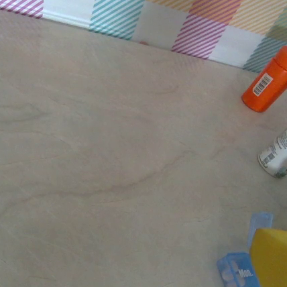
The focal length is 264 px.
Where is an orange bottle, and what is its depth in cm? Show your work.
Position in the image: (275, 79)
Opposite edges: (263, 69), (285, 89)
Apparent span = √((285 − 263)² + (89 − 69)²) = 30 px
Actual span ≈ 4.9 cm
Distance from the camera = focal length × actual span ÷ apparent span = 264 × 4.9 ÷ 30 = 43.1 cm
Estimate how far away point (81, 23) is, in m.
0.50
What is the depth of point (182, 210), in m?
0.30
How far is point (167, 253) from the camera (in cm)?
26.5
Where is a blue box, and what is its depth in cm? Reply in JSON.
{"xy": [239, 275], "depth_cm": 25.0}
